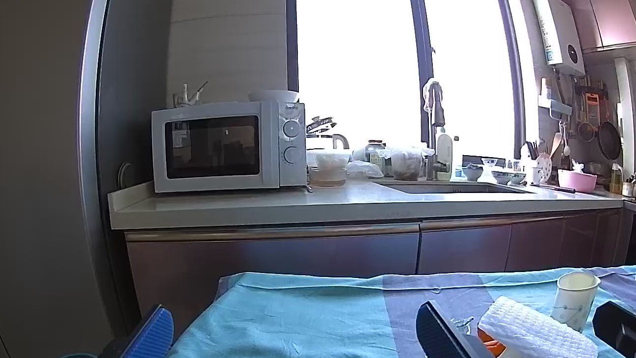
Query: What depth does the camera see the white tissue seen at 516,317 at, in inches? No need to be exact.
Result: 7
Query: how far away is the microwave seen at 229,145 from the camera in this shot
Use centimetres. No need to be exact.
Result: 83
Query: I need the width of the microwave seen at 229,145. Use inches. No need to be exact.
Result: 10
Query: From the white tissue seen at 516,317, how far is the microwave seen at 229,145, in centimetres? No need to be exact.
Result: 80
